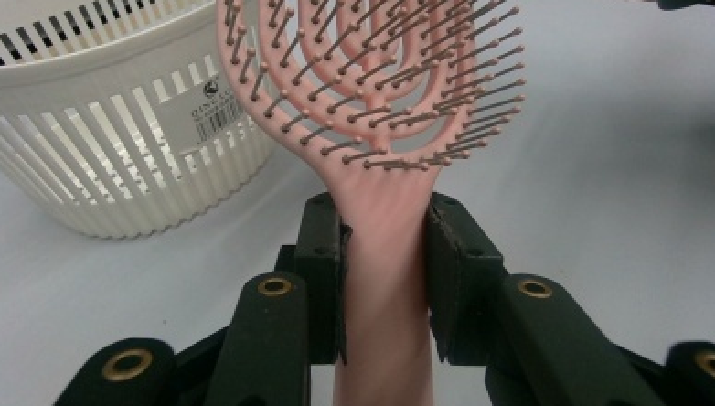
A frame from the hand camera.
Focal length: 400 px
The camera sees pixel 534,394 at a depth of fifty-nine millimetres.
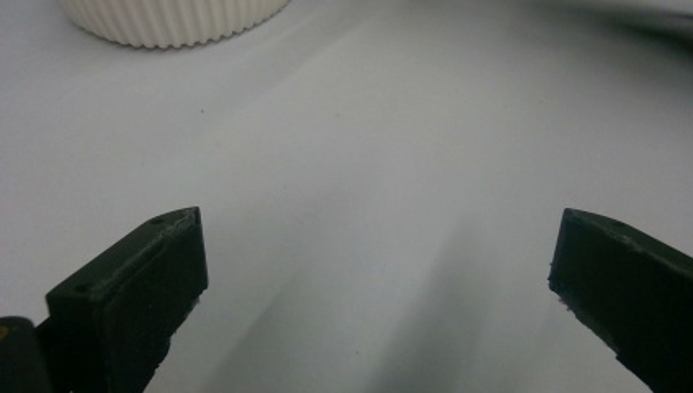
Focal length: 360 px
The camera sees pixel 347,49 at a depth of two hundred nineteen millimetres.
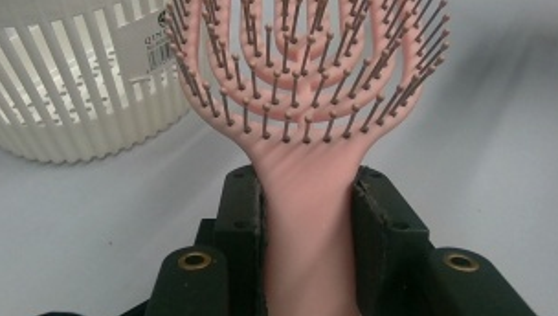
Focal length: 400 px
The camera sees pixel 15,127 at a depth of one hundred eighty-five millimetres.
